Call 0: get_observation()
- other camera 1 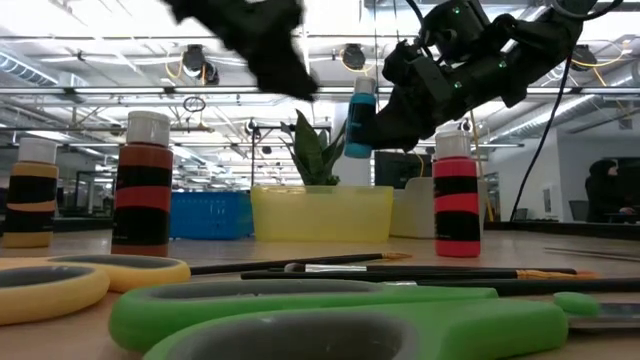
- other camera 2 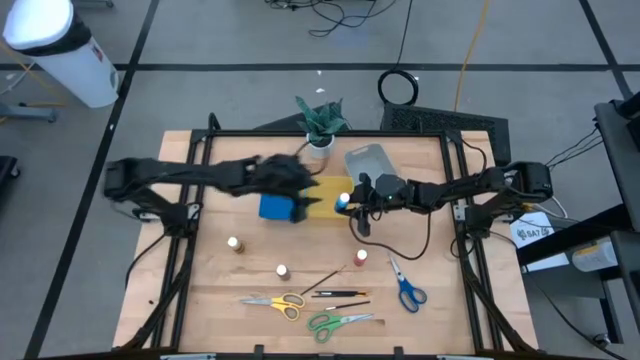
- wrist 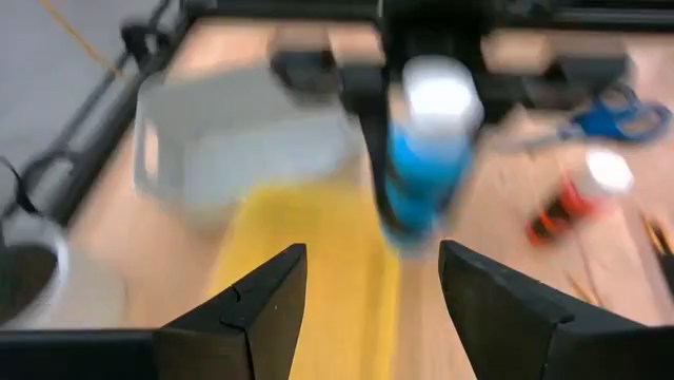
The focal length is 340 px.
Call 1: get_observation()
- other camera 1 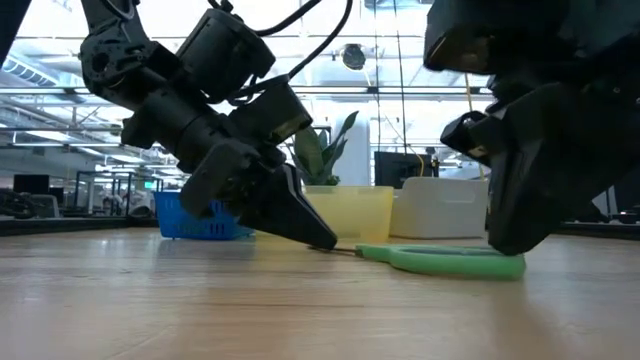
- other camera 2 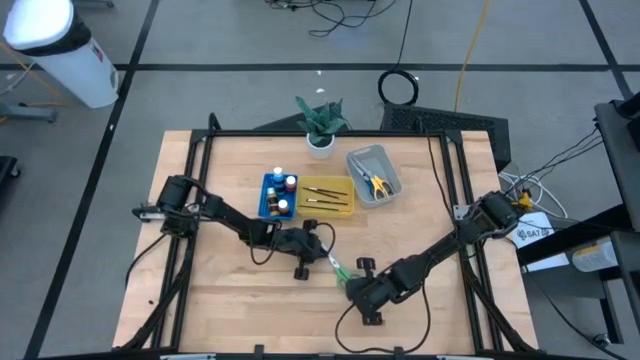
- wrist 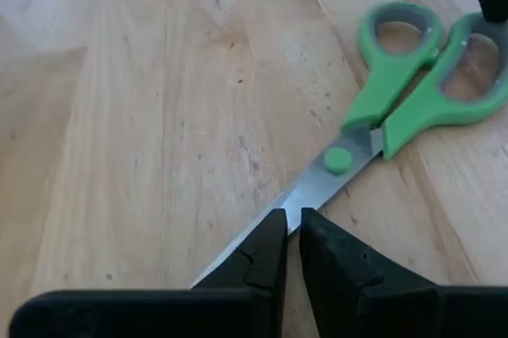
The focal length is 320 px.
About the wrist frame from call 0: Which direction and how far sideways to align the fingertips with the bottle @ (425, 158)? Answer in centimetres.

Right: 2.6 cm.

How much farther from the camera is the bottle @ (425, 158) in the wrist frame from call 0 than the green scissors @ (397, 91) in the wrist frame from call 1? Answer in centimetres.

2.1 cm.

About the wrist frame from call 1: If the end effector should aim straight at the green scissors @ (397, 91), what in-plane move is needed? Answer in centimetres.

Right: 4.2 cm, then up: 4.0 cm.

